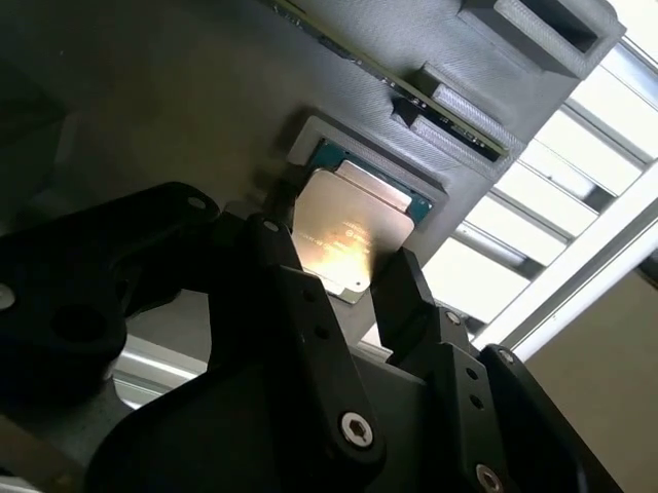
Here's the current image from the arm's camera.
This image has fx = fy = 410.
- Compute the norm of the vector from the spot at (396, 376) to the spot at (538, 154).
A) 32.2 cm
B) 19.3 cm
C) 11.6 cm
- C)
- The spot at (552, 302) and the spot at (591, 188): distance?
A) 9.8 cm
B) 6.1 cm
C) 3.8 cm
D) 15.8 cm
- B)
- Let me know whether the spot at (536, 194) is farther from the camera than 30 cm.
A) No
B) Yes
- A)
